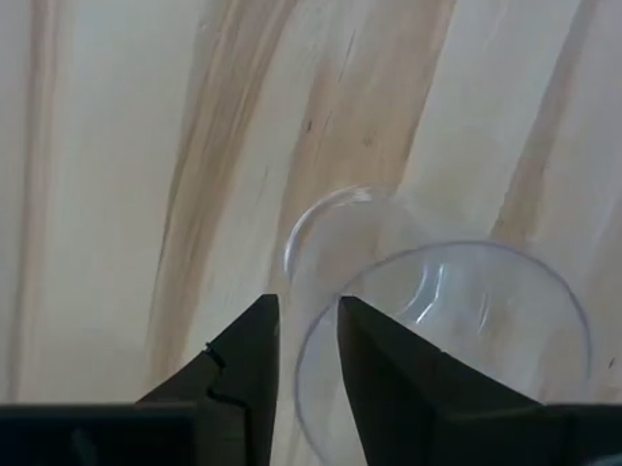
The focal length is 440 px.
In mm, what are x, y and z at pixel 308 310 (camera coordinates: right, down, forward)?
(-2, 33, 189)

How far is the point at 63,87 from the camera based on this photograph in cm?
14.9

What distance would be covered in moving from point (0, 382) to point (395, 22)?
0.720 feet

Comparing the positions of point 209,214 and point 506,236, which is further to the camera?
point 506,236

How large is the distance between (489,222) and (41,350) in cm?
19.8

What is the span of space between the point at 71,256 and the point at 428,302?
0.496ft

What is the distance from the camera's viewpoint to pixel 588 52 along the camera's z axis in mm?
172

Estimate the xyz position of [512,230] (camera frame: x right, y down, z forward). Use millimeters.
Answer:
(83, -1, 190)

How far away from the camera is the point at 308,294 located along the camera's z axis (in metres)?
0.187

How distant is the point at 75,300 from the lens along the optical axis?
17.3cm

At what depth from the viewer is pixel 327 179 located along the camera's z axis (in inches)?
6.79

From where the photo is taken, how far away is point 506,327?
205mm

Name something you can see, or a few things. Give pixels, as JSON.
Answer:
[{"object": "small clear glass cup", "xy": [443, 343]}]

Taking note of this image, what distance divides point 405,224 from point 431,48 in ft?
0.218

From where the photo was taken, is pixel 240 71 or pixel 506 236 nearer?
pixel 240 71

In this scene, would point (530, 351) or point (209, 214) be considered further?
point (530, 351)

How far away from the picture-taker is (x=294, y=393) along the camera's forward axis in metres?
0.200

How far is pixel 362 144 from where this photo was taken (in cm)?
17.0
